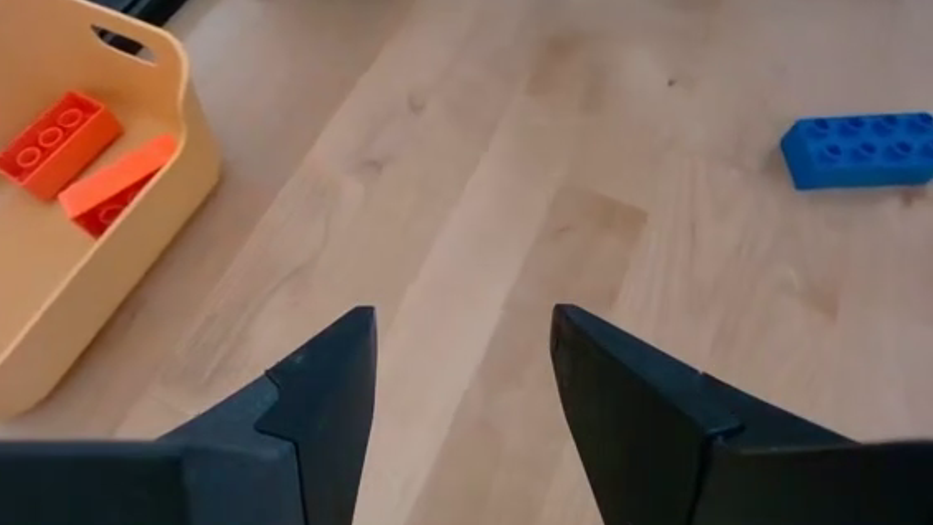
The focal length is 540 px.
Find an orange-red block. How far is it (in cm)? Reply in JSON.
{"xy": [75, 129], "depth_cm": 30.5}
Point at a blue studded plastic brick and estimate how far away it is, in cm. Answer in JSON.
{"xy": [849, 152], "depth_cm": 26.0}
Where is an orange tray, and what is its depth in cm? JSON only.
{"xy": [5, 288], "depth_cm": 28.6}
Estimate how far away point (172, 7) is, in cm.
37.8
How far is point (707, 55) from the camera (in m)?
0.320
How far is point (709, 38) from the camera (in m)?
0.326
